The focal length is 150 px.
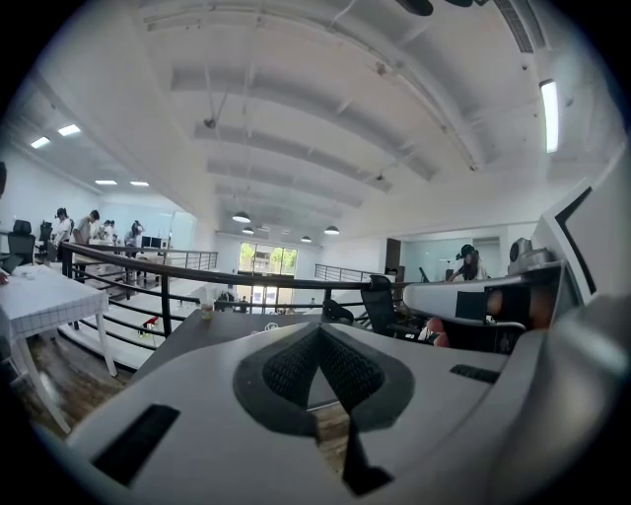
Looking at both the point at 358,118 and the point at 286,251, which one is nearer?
the point at 358,118

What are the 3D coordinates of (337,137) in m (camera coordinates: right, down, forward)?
(0.417, -2.431, 2.780)

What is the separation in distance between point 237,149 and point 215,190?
2614mm

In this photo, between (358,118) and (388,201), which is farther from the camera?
(388,201)

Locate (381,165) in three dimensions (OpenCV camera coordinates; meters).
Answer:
(1.642, -2.219, 3.450)

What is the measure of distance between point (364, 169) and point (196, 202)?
525.5cm

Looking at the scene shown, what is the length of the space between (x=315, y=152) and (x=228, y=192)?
12.489 feet

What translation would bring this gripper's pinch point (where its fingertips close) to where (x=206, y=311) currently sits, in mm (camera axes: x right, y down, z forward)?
(-704, 330, 655)

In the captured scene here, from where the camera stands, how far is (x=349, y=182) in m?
4.601

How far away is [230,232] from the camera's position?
6485 millimetres

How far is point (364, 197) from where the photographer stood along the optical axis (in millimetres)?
5508

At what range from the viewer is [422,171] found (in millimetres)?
3069

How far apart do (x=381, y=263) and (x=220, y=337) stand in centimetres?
511.8

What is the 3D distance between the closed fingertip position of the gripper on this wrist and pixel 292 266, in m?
7.327

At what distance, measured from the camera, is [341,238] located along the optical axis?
6.673 metres

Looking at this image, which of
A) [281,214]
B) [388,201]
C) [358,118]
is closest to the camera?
[358,118]

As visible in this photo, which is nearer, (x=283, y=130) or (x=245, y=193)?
(x=283, y=130)

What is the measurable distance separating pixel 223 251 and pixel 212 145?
15.717ft

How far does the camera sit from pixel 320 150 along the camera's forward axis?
129.52 inches

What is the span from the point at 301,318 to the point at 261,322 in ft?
1.003

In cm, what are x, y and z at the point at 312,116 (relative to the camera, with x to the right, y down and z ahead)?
(-12.0, -251.6, 227.5)

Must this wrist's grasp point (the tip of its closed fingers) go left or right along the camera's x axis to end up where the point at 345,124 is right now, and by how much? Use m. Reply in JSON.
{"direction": "right", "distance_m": 0.471}

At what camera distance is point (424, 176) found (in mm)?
3145

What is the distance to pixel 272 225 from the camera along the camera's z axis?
6950 mm

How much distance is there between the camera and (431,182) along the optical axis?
3.302 meters

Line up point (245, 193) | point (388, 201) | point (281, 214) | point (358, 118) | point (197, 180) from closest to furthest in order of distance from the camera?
point (358, 118), point (197, 180), point (388, 201), point (245, 193), point (281, 214)

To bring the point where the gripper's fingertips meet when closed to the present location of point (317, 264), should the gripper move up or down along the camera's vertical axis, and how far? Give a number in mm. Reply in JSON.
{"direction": "down", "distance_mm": 701}
